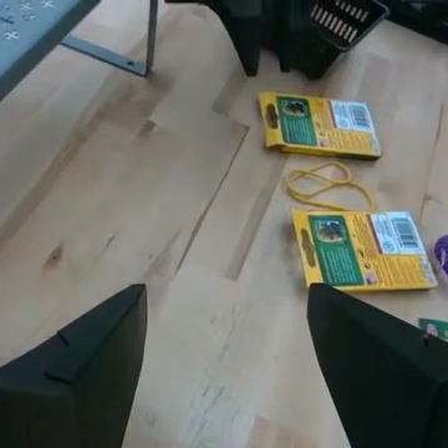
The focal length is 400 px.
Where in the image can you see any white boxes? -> white boxes not visible
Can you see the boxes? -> yes
